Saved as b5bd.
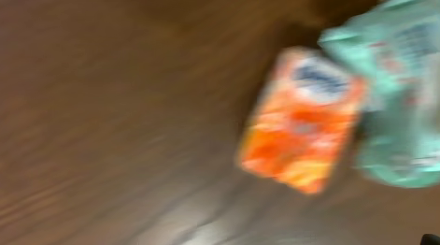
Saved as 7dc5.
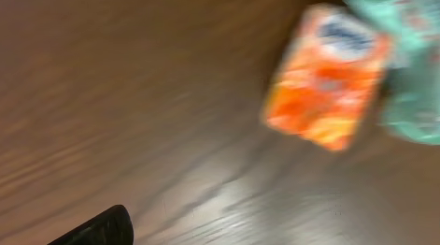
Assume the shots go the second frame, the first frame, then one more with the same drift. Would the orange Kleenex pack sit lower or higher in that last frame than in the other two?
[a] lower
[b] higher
[a] lower
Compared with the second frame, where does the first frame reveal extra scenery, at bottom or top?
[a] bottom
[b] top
[b] top
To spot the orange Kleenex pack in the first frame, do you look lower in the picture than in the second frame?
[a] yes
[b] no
[a] yes
